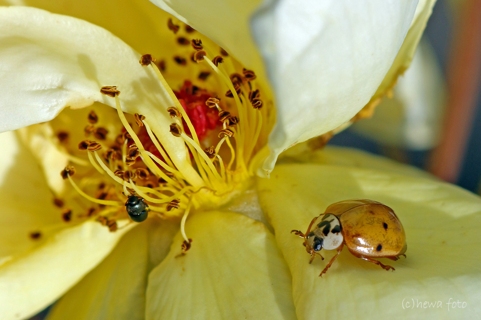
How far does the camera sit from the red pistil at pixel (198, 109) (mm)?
about 59 mm
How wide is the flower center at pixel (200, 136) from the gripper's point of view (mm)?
about 17 mm
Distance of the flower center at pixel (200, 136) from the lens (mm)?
about 59 mm
